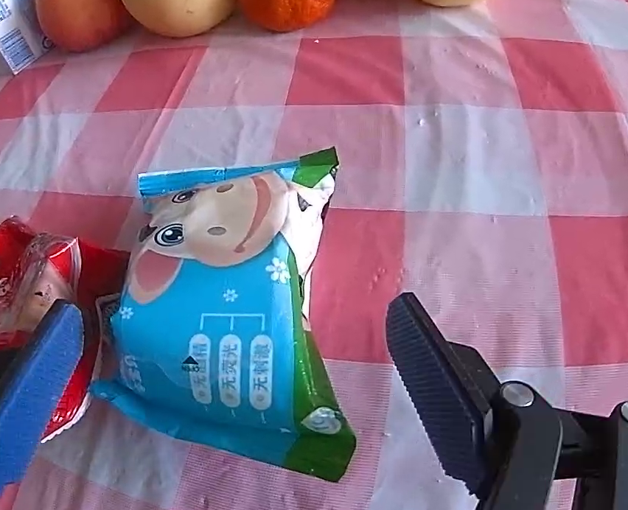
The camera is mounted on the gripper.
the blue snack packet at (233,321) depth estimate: 11 cm
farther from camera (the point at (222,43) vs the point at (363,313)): The point at (222,43)
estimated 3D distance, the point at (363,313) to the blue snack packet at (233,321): 5 cm
